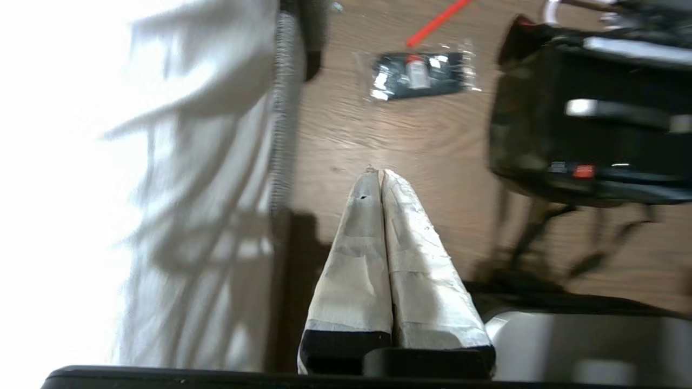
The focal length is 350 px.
Is the camera more than 0.2 m away from the spot at (279,143)? Answer yes or no.
Answer:
Yes.
Give me the direct distance from the spot at (279,143) to the spot at (670,248). Measure in metres.
Answer:
Roughly 0.821 m.
hey which is further back, the spot at (354,89) or the spot at (248,282)
Answer:
The spot at (354,89).
How far is the spot at (354,89) from the spot at (332,88)? Measure in metres.
Answer:
Roughly 0.040 m.
distance from camera to the spot at (670,248)? Measure in metres.
Answer:
Roughly 0.703 m.
Based on this photo, what's the distance between the spot at (320,185) and the spot at (248,282)? Measure in metres.
Answer:
Roughly 0.403 m.
Checking: how far is the spot at (332,88) from my camera right now? Measure in metres.
Answer:
Roughly 0.655 m.
